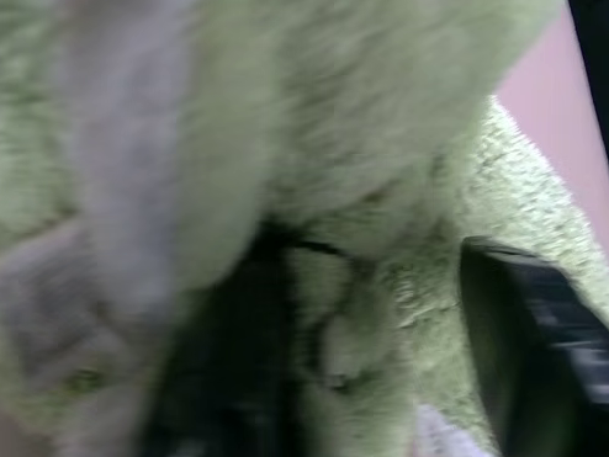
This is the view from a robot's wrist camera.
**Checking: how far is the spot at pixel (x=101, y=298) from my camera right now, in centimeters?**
7.0 centimeters

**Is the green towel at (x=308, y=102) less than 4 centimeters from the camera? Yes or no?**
No

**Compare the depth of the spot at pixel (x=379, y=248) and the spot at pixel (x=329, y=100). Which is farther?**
The spot at pixel (x=379, y=248)

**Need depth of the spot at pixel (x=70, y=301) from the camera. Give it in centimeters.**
7.0 centimeters

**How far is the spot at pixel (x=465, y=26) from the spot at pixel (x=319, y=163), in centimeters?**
2.8 centimeters

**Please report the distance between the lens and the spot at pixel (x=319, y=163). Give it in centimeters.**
6.8 centimeters

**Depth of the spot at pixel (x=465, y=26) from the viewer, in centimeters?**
6.5 centimeters

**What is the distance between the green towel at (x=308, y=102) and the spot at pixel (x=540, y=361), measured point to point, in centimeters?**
4.6 centimeters

